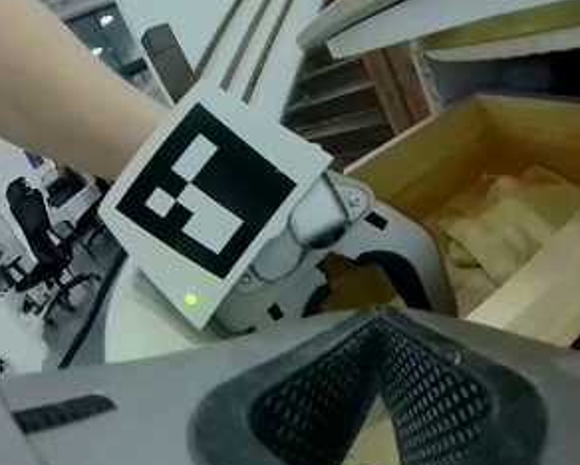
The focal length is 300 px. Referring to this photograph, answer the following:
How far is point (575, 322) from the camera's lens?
121 millimetres

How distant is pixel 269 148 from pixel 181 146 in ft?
0.115

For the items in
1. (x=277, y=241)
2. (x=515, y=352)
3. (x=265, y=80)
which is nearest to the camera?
(x=515, y=352)

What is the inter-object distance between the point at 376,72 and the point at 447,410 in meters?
0.940

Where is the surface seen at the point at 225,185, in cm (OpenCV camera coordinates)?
(-2.7, -1.9, 12.6)

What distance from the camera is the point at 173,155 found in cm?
11.9

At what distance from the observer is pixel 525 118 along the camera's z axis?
0.220 m

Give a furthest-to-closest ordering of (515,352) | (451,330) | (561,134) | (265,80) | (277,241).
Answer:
(265,80)
(561,134)
(277,241)
(451,330)
(515,352)

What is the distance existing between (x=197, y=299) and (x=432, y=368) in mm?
99

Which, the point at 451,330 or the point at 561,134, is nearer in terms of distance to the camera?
the point at 451,330

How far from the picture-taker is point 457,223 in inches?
10.22

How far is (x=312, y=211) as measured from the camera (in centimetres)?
13.4

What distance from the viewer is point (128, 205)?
121 millimetres

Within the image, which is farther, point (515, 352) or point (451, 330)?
point (451, 330)

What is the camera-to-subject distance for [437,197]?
0.311 metres

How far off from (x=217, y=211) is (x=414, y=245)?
4.26 inches

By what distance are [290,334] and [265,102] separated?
90.88 inches

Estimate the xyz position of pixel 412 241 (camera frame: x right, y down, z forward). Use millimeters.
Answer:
(69, 7, 164)

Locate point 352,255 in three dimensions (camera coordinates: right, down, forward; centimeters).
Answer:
(3.4, 1.3, 16.8)

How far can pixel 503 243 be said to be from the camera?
21.6 centimetres

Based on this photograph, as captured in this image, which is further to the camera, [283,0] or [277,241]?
[283,0]

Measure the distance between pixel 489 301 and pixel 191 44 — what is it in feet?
7.487

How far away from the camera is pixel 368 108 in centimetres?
173.3
